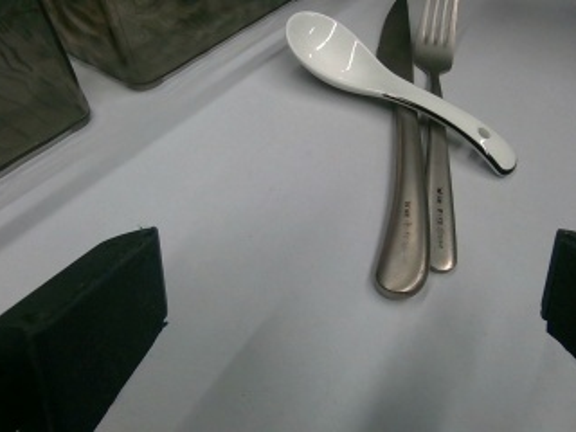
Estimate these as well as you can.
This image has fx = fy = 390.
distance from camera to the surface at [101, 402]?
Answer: Approx. 6.5 cm.
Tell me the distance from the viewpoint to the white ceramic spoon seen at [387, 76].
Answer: Approx. 19.7 cm.
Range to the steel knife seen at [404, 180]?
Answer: Approx. 16.1 cm.
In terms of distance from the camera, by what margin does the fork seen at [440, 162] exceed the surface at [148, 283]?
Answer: Approx. 9.1 cm.
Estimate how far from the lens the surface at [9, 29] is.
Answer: Approx. 14.4 cm.
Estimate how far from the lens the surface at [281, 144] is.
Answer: Approx. 18.1 cm.
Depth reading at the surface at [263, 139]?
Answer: Approx. 18.3 cm.
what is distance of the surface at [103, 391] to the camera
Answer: Approx. 6.6 cm.
